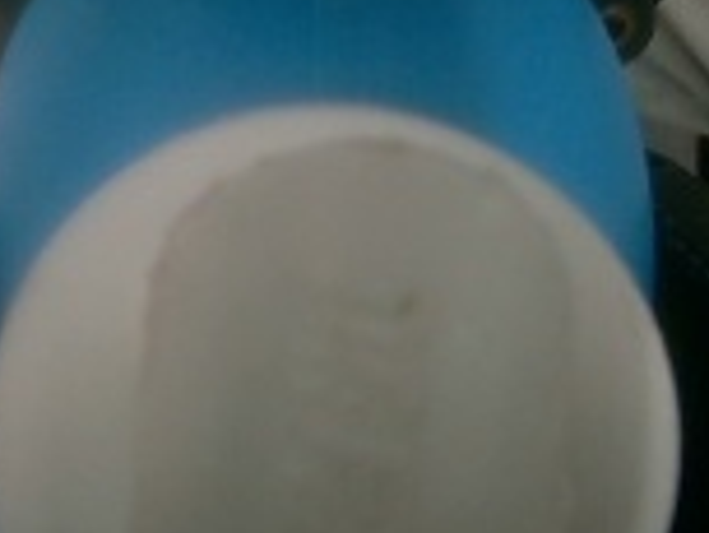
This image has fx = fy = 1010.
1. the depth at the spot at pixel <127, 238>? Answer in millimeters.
63
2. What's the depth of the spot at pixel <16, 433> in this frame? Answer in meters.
0.066
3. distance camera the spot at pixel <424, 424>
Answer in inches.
2.6
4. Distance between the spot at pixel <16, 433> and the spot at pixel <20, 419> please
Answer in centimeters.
0.1
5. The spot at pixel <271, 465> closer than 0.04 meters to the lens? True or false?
false
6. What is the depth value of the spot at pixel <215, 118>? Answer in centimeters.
6.5
